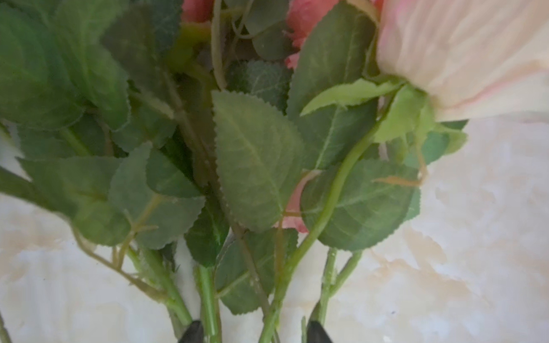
### Which one is closer up, the point at (x=258, y=40) or the point at (x=486, y=320)?
The point at (x=258, y=40).

### Which one is closer up, the point at (x=204, y=222) or the point at (x=427, y=249)?
The point at (x=204, y=222).

### Which one is closer up, the point at (x=509, y=35) or the point at (x=150, y=150)?
The point at (x=509, y=35).

### At what distance from the camera does the point at (x=351, y=187) appear?
0.109 meters.

